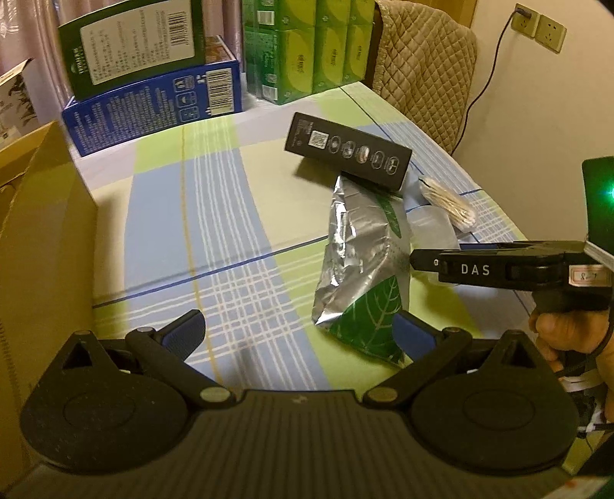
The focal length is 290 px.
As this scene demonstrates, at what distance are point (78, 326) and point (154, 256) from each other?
4.12 inches

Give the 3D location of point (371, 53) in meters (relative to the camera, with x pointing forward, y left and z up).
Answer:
(0.533, -0.161, 0.430)

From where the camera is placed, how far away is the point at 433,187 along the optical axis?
28.6 centimetres

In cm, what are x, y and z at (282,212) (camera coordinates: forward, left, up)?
(29.4, 1.8, 3.1)

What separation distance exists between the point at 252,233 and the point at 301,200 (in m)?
0.07

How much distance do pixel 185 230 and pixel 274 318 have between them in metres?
0.13

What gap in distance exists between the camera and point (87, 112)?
296 millimetres

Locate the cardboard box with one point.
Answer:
(42,245)

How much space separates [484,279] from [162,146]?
401 mm

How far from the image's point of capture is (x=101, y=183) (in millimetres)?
309

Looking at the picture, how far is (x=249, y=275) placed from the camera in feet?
0.82

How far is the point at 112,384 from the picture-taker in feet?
0.18

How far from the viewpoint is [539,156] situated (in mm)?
571

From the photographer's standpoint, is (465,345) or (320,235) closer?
(465,345)

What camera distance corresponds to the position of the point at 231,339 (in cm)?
21.3

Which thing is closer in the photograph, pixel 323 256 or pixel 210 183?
pixel 323 256

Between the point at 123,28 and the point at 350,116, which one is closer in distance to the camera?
the point at 123,28

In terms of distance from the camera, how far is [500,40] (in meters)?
0.49
